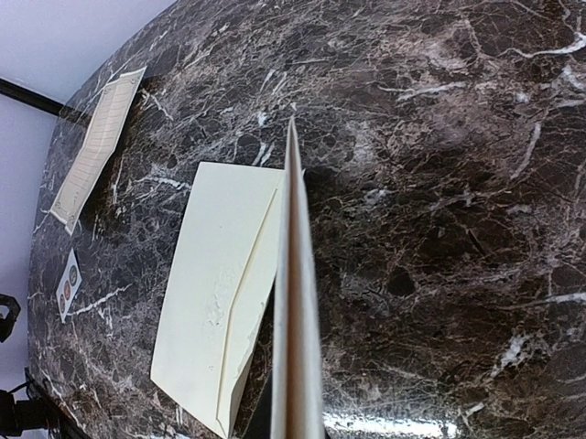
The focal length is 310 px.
The depth of point (102, 92) minus the depth of point (83, 225) comes out to 86 mm.
distance from point (363, 410) to point (417, 344) is roughly 53 mm
Of the two, point (363, 410) and point (103, 179), the farther is point (103, 179).
